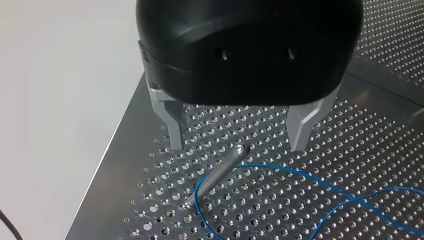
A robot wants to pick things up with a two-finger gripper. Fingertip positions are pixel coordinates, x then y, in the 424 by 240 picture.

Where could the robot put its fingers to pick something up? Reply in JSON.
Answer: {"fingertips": [[211, 147], [247, 181]]}

